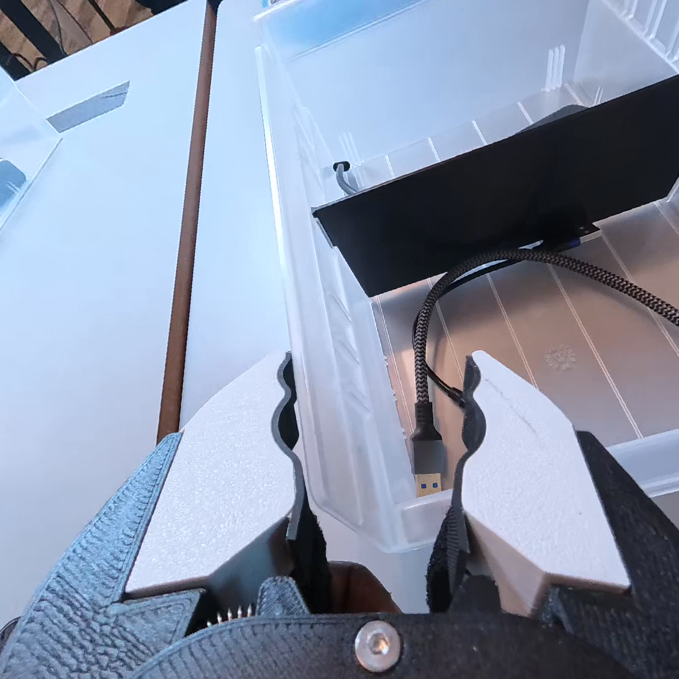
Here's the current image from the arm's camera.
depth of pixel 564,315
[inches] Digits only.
7.9
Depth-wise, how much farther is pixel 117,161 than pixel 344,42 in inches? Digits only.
6.8
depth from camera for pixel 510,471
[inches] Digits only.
2.9
